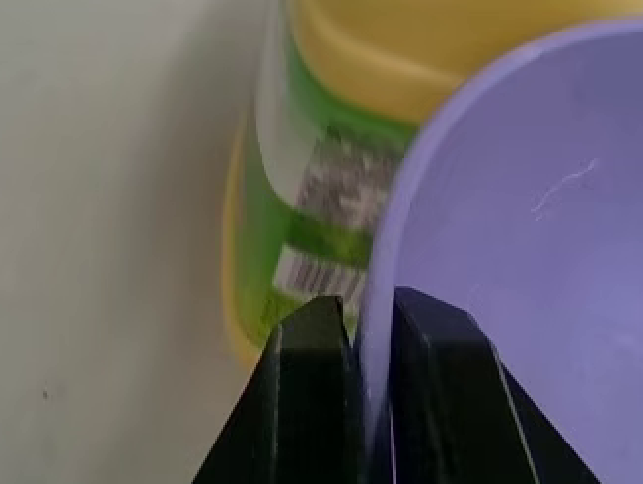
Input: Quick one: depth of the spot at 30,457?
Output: 20.5 centimetres or so.
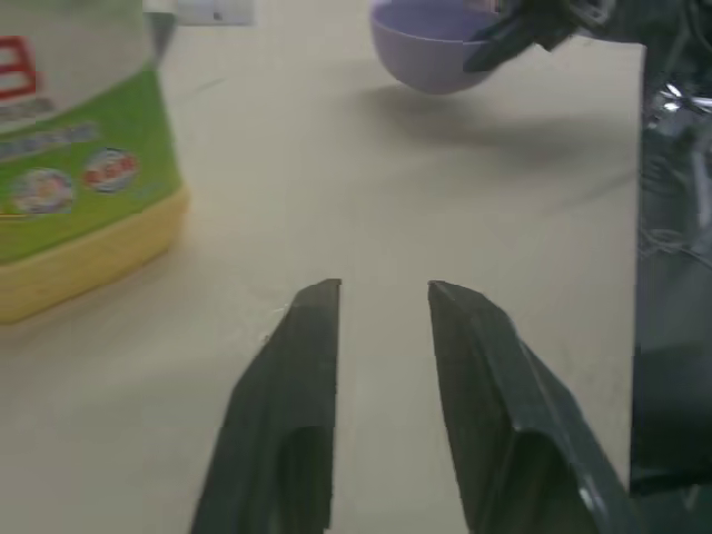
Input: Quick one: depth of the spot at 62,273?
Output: 20.0 centimetres or so.
